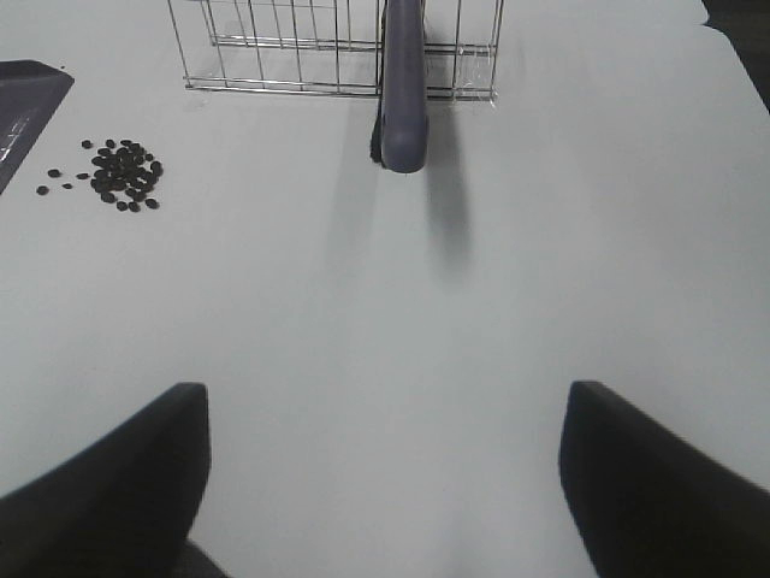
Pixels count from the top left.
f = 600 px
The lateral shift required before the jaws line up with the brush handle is 1.7 centimetres to the right.
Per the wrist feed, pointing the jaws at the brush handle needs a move up.
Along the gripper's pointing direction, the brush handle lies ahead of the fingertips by 26.3 centimetres.
